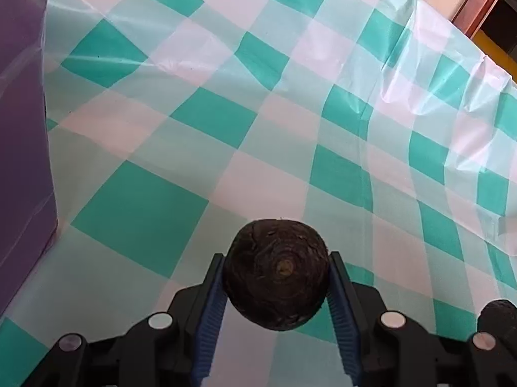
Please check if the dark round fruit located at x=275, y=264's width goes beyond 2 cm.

yes

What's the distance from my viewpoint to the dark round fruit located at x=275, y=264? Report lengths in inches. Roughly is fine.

I'd say 4 in.

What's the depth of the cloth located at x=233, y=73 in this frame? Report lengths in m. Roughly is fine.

Around 0.28 m.

